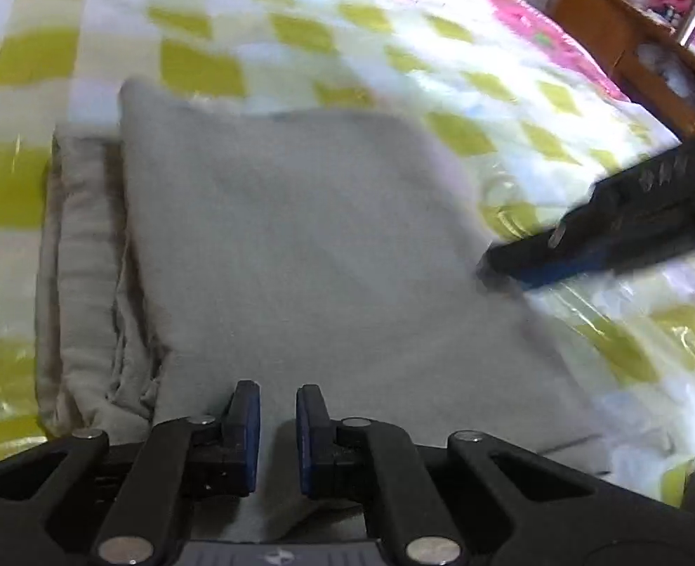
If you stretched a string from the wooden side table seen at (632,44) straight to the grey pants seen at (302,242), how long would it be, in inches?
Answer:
Around 59 in.
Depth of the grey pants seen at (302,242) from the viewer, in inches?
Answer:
Around 8 in.
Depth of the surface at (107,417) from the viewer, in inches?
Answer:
Around 5 in.
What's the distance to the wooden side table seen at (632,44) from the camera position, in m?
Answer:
Around 1.23 m.
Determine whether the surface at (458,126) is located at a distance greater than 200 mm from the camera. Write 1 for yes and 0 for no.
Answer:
1
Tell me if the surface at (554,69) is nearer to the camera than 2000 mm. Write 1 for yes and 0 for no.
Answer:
1
